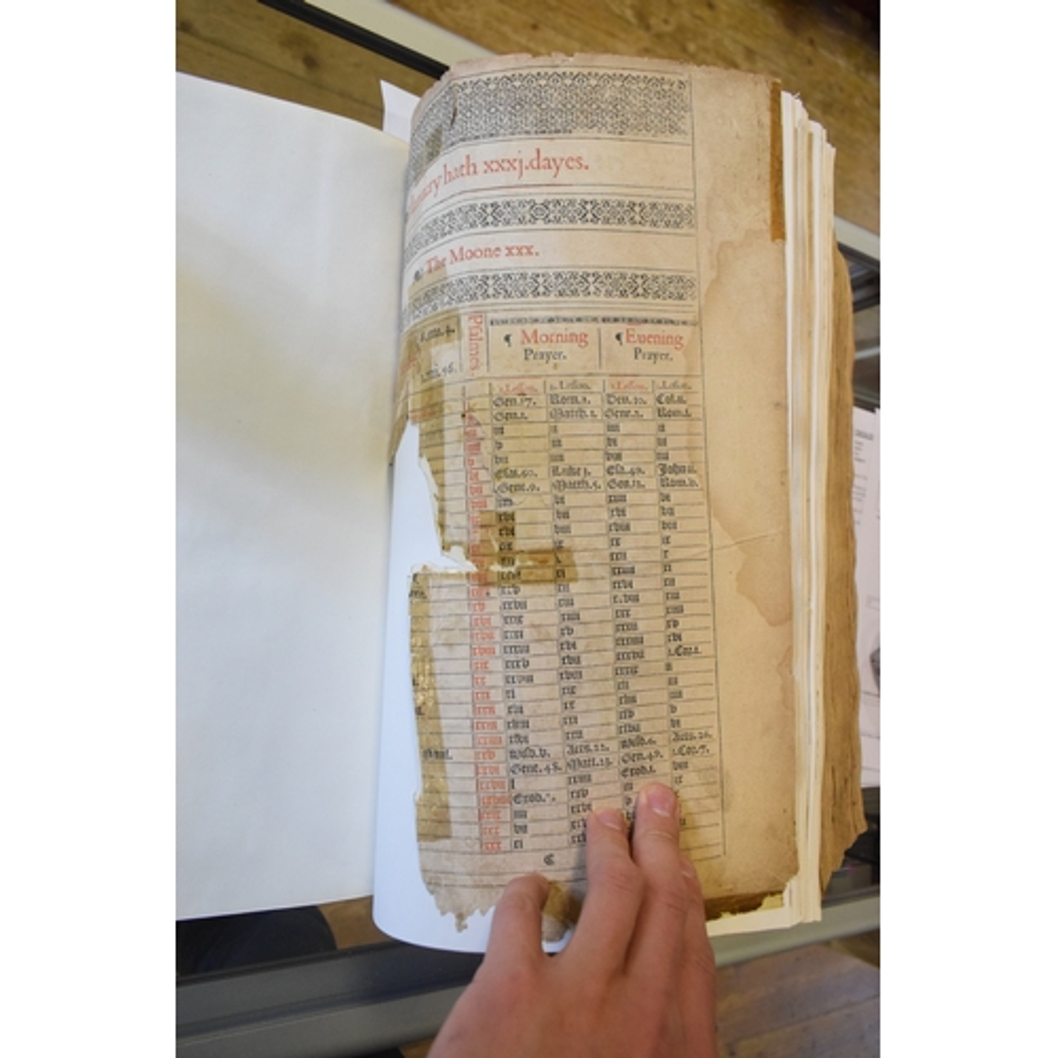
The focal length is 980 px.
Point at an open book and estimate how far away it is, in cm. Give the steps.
Location: (508, 496)
Endpoints: (477, 946), (527, 58)
Size in pixels = √((527 - 477)² + (946 - 58)²) = 889 px
True size ≈ 37.1 cm
Distance from the camera = focal length · true size / size in pixels = 980 · 37.1 / 889 = 40.9 cm
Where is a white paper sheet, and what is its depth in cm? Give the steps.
Location: (284, 496)
Endpoints: (271, 902), (290, 108)
Size in pixels = √((290 - 271)² + (902 - 108)²) = 794 px
True size ≈ 35.2 cm
Distance from the camera = focal length · true size / size in pixels = 980 · 35.2 / 794 = 43.4 cm
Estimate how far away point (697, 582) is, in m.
0.400
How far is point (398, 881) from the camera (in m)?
0.405
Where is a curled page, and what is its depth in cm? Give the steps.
Location: (599, 470)
Endpoints: (574, 921), (593, 58)
Size in pixels = √((593 - 574)² + (921 - 58)²) = 863 px
True size ≈ 35.2 cm
Distance from the camera = focal length · true size / size in pixels = 980 · 35.2 / 863 = 40.0 cm
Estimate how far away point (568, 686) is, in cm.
39.0
